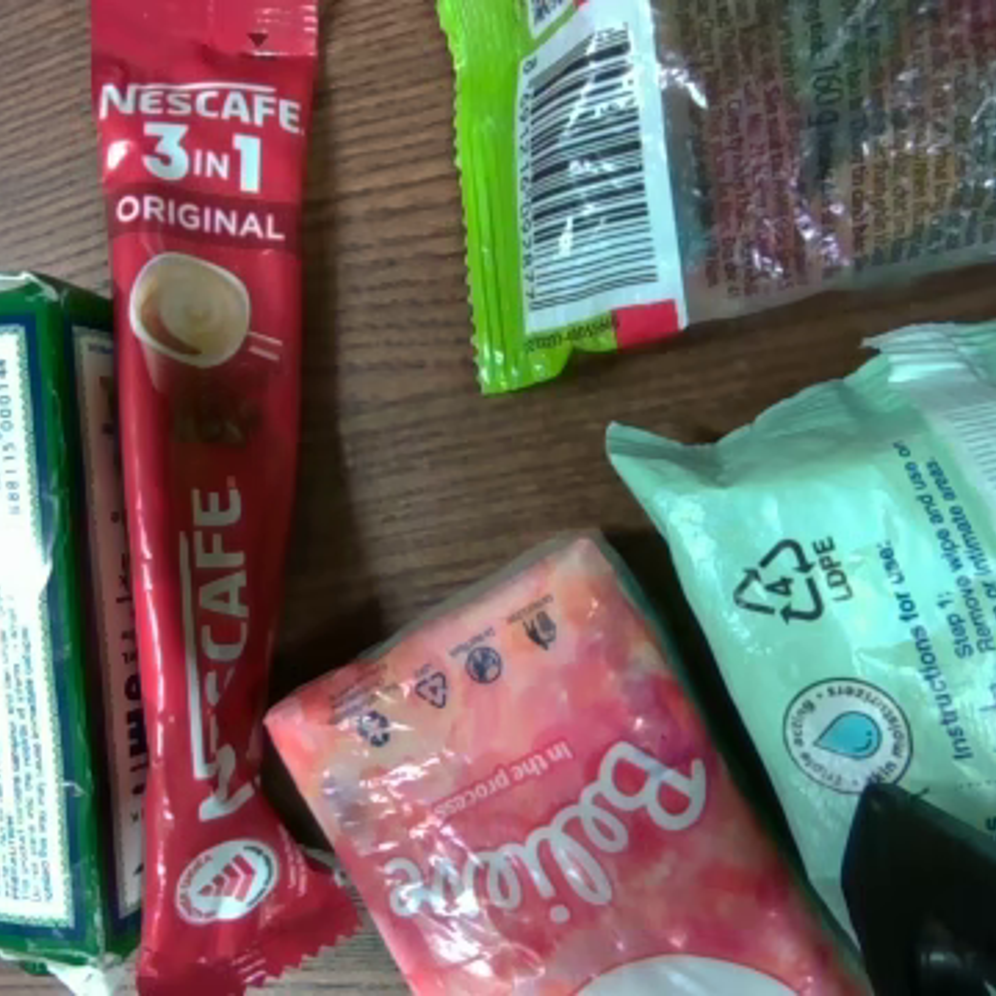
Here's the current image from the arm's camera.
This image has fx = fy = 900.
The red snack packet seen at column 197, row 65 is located 11 cm from the end effector's fingertips.
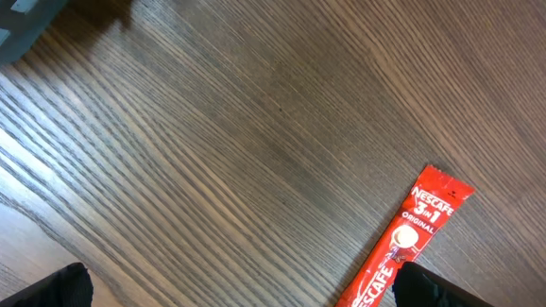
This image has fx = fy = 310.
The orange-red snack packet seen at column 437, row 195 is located 18 cm from the end effector's fingertips.
